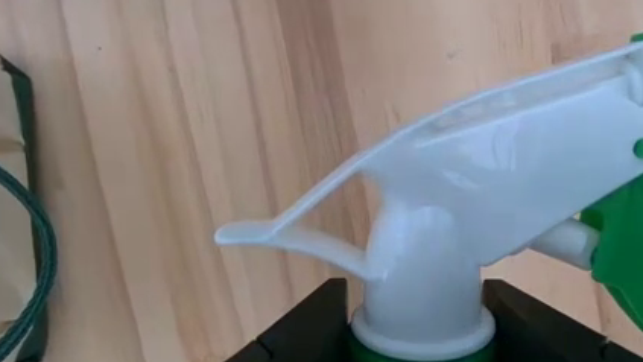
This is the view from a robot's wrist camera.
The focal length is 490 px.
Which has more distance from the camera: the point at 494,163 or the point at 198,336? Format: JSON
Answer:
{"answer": "point at 198,336"}
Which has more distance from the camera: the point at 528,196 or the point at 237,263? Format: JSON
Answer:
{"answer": "point at 237,263"}
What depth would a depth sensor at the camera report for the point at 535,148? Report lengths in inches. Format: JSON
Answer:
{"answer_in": 3.1}
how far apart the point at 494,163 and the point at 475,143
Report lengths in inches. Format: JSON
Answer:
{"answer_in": 0.2}
